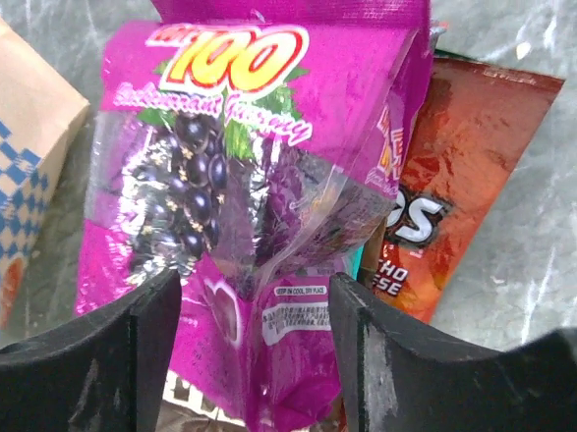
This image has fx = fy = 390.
Because of the red-orange packet at <449, 206>, which side of the frame is the safe lane, right or left?
Answer: left
If the red-orange packet at <449, 206> were turned to face the purple packet at <243, 167>, would it be facing to the right or left in the photo?
Answer: left
If depth is the z coordinate along the optical axis, pointing away from the lens, is the depth of the purple packet at <243, 167> lower than that of the red-orange packet at <449, 206>?
Answer: yes
